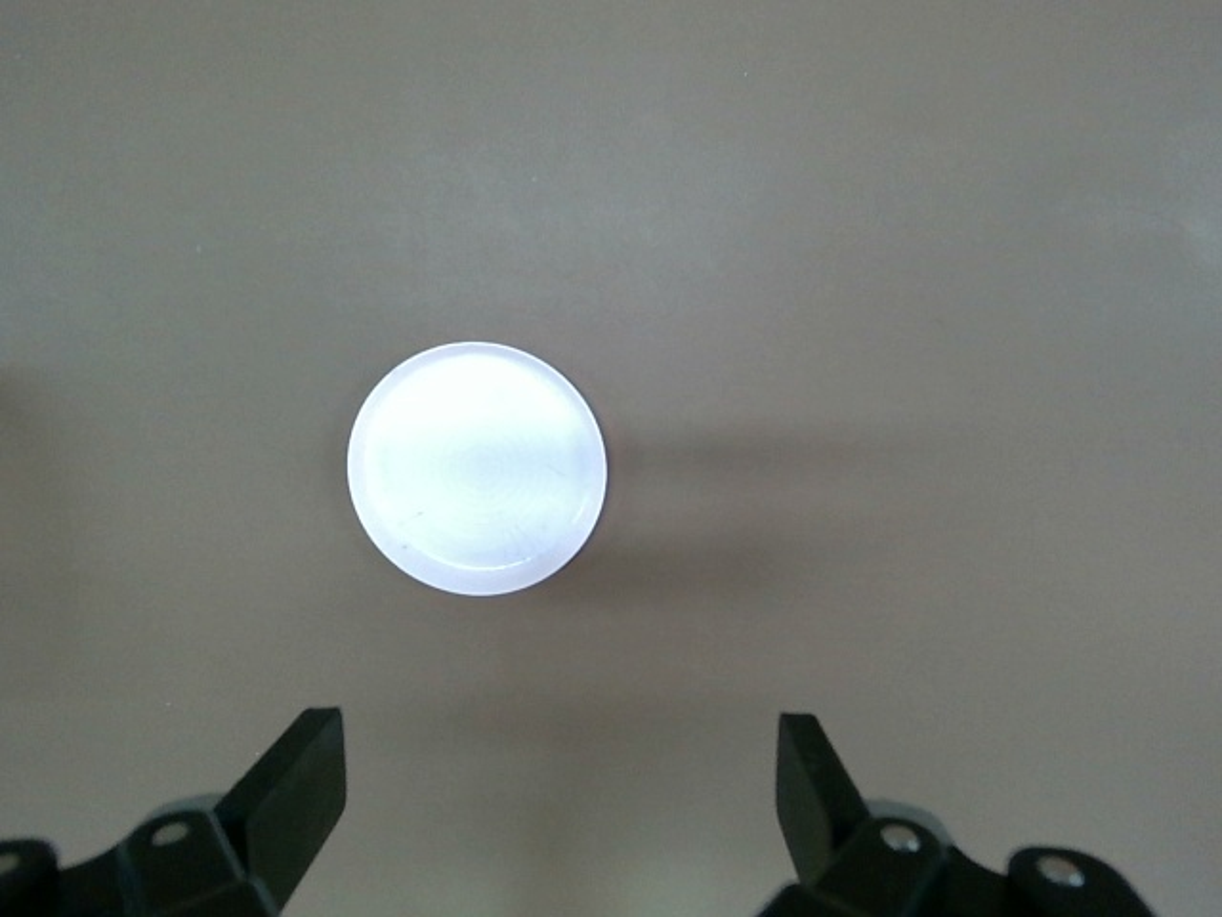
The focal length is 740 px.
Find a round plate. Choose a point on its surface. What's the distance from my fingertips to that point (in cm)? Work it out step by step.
Where the fingertips would meet: pixel (567, 730), depth ≈ 16.4 cm
Round plate: pixel (478, 469), depth ≈ 54.3 cm
Forward = object depth − fingertip depth = 54.3 − 16.4 = 37.9 cm
Right of the fingertips ≈ -9.0 cm
Down from the fingertips ≈ -5.4 cm
Total distance = √(forward² + right² + down²) = √(37.9² + (-9.0)² + (-5.4)²) = 39.3 cm
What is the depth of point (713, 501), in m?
0.552
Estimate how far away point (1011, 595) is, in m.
0.567
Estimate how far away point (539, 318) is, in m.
0.527
